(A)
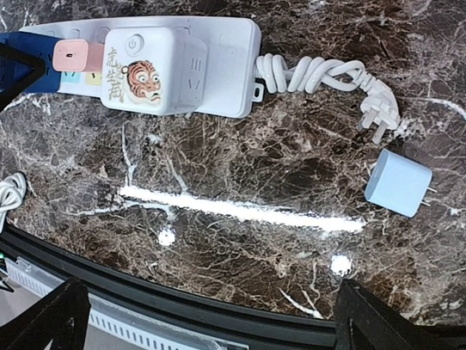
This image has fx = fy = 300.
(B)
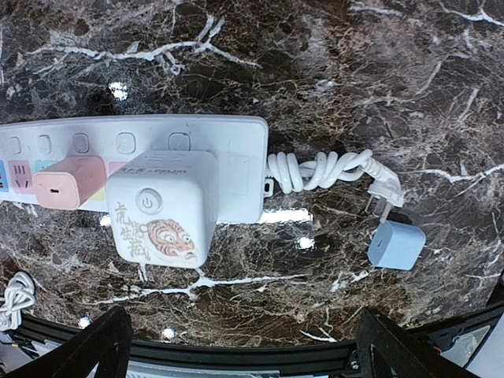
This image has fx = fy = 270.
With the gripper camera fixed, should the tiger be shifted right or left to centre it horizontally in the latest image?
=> Right.
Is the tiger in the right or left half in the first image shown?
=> Left.
